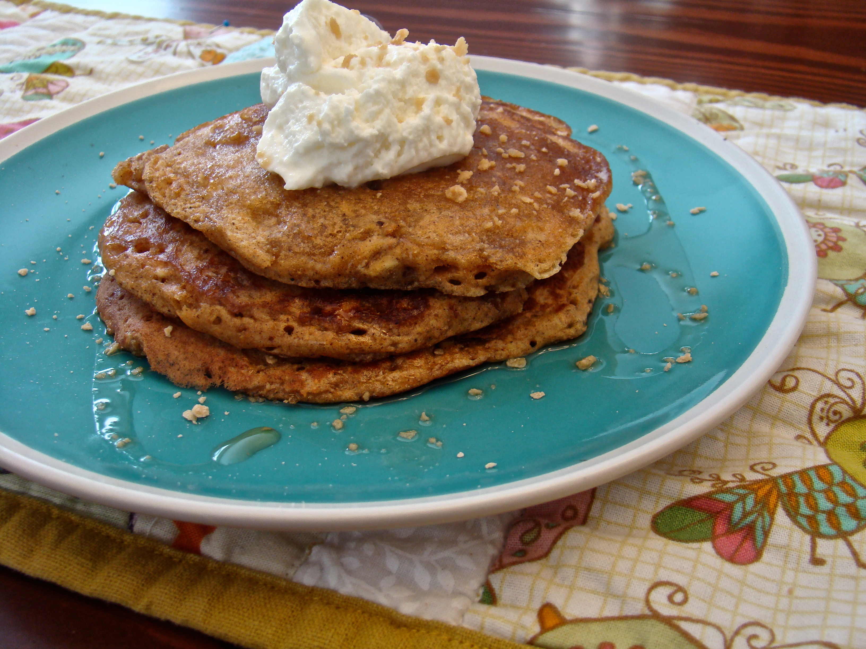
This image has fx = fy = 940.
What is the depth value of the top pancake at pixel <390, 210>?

22.8 cm

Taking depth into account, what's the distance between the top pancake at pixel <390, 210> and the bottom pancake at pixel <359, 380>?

4.2 cm

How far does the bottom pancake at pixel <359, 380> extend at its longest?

11.3 cm

